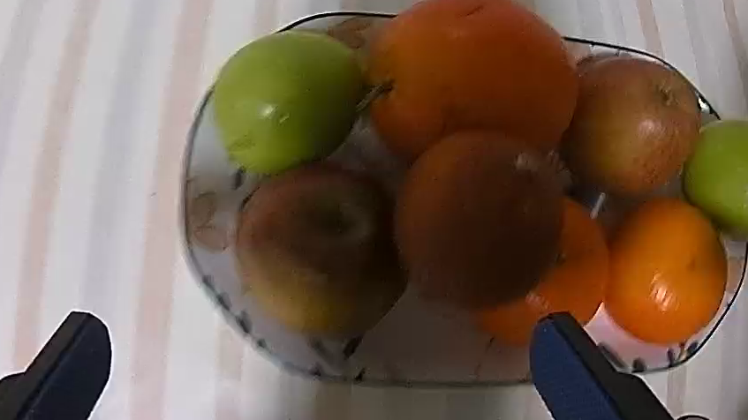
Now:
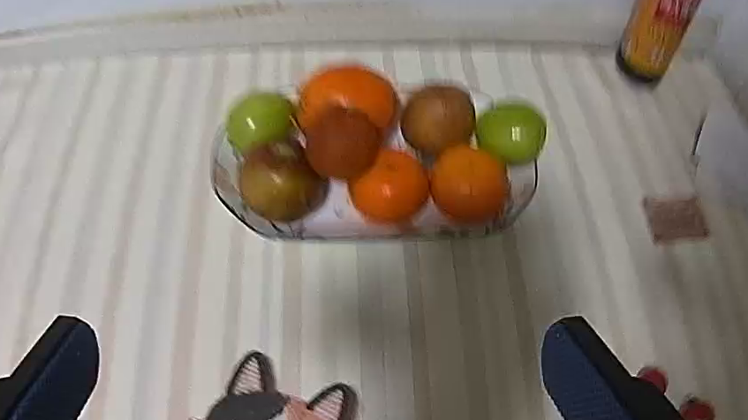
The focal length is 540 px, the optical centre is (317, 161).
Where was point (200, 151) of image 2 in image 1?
[164, 122]
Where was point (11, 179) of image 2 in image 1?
out of view
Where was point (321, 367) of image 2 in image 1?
out of view
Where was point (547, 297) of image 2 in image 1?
out of view
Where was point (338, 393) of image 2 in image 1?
out of view
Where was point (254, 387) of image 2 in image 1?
out of view
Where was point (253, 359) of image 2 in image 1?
out of view
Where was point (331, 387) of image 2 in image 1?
out of view
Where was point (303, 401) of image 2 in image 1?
out of view
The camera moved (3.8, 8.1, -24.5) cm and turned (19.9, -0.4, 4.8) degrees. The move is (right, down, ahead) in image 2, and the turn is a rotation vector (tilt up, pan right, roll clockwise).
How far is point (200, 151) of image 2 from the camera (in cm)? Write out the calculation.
Match in image 1: (164, 122)
Lens distortion: small
Corrected for the turn = (164, 122) rotated by (-19.9, 0.4, -4.8) degrees = (167, 327)
Parallax in y = 327 - 151 = 176 px
Pixels from centre = 327 - 161 = 166 px
Depth = (focal length × move down - pixels from centre × move ahead) / parallax = (540 × 8.1 - 166 × (-24.5)) / 176 = (4374 - (-4067)) / 176 = 8441 / 176 = 48.0 cm
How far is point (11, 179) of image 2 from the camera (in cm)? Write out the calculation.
Match in image 1: out of view, so can't triangulate
Depth ≈ 46.8 cm
